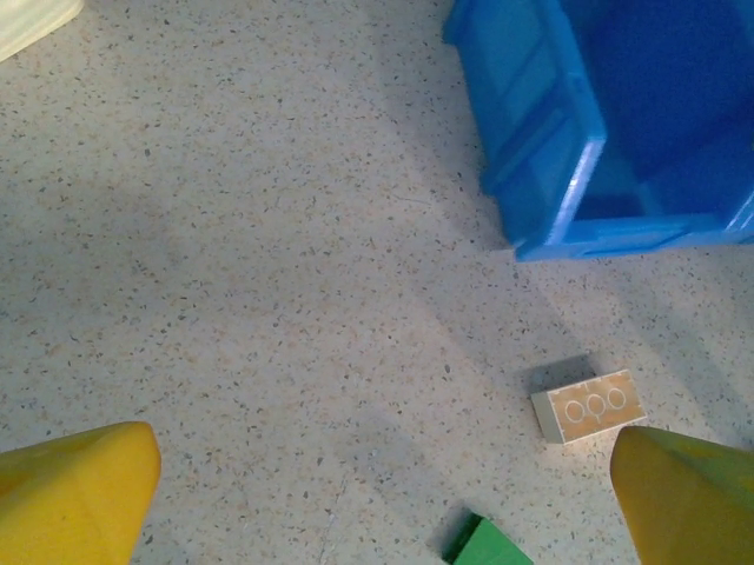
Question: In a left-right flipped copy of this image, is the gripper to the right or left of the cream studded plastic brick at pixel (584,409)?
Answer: right

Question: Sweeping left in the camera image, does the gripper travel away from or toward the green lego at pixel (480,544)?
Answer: away from

